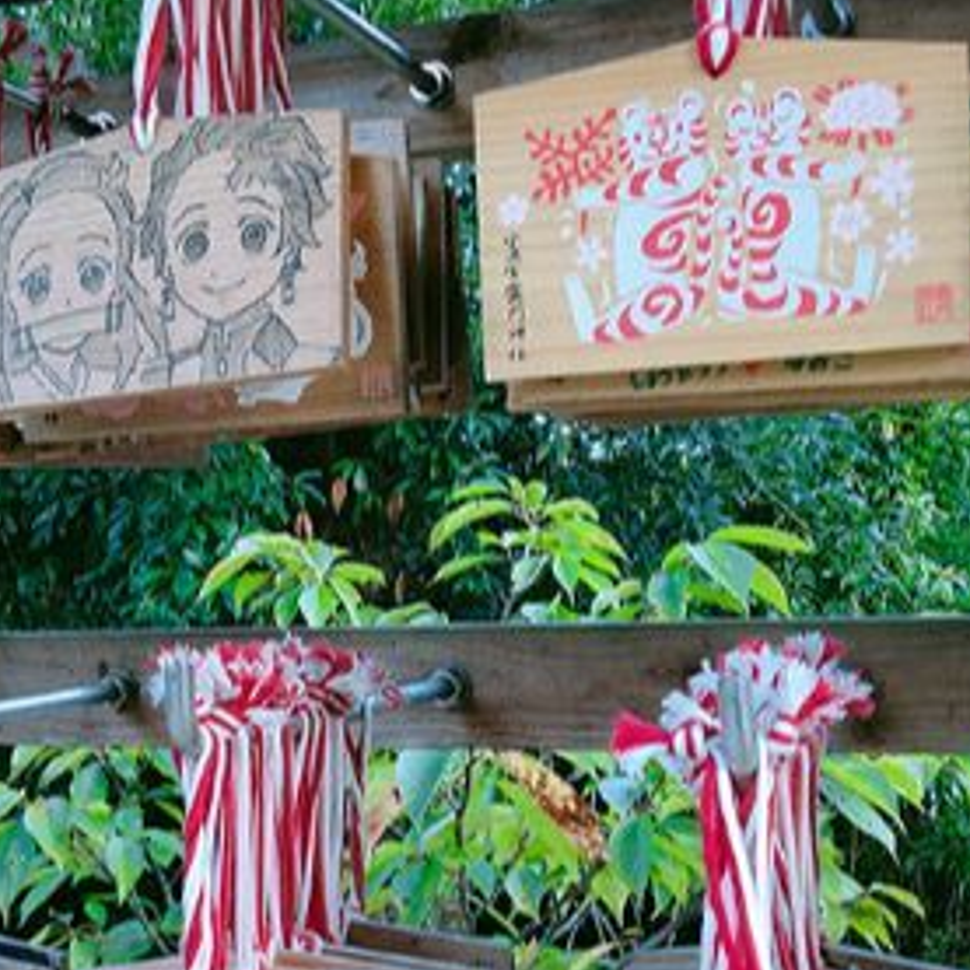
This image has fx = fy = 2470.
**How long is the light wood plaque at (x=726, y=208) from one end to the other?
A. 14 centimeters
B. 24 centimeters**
A. 14 centimeters

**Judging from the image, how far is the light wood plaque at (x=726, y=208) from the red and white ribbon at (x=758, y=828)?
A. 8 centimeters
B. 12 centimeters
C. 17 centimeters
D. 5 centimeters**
C. 17 centimeters

